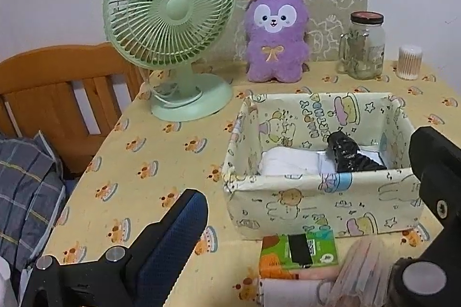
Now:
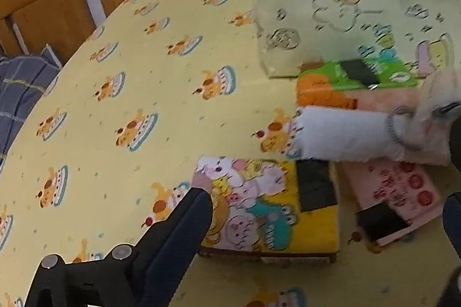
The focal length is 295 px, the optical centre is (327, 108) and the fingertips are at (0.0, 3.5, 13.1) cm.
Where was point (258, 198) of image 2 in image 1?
out of view
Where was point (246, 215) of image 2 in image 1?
out of view
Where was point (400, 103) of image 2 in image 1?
[327, 275]
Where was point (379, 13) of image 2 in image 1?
[314, 208]
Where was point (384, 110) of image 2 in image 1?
[317, 278]
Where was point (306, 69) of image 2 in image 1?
[266, 247]
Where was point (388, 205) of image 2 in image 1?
out of view
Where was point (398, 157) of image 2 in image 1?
out of view
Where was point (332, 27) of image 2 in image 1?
[281, 218]
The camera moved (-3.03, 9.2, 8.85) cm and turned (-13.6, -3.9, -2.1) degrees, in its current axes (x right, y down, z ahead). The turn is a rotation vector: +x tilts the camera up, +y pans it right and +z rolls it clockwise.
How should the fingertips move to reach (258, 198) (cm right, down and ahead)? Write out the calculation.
Match in image 1: out of view, so can't triangulate
Depth by eye ≈ 12.9 cm
Right of the camera ≈ -3.1 cm
Down from the camera ≈ 4.2 cm
Offset = (right, down, depth) - fingertips = (-3.1, 4.2, 12.9) - (0.0, 3.5, 13.1) = (-3.1, 0.7, -0.2) cm
Would closing now pinch that exact spot? maybe
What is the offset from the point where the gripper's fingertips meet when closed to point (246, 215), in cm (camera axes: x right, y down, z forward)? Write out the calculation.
Match in image 1: out of view, so can't triangulate
Depth by eye ≈ 12.3 cm
Right of the camera ≈ -3.6 cm
Down from the camera ≈ 4.8 cm
Offset = (right, down, depth) - fingertips = (-3.6, 4.8, 12.3) - (0.0, 3.5, 13.1) = (-3.6, 1.3, -0.8) cm
Would closing now pinch that exact spot? maybe
